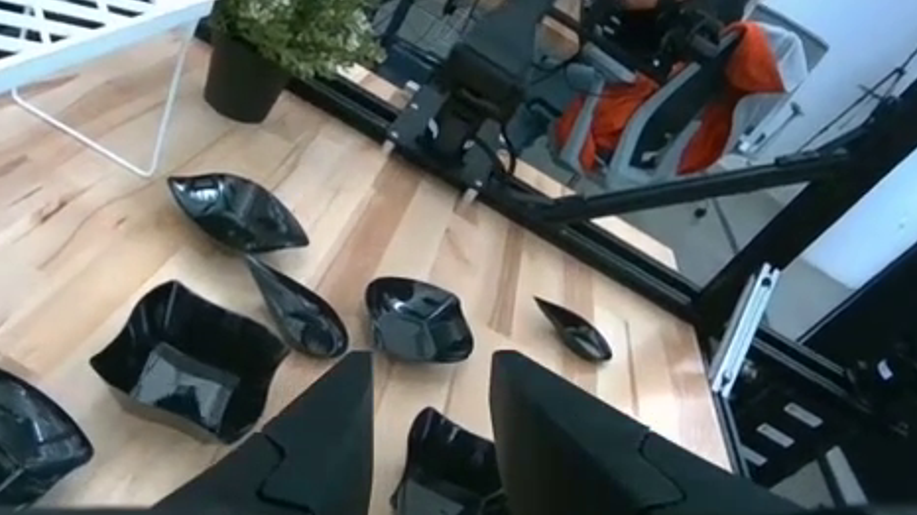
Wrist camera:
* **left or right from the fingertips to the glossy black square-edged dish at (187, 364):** left
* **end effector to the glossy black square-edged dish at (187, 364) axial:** 0.239 meters
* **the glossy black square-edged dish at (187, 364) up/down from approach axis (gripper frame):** down 0.124 meters
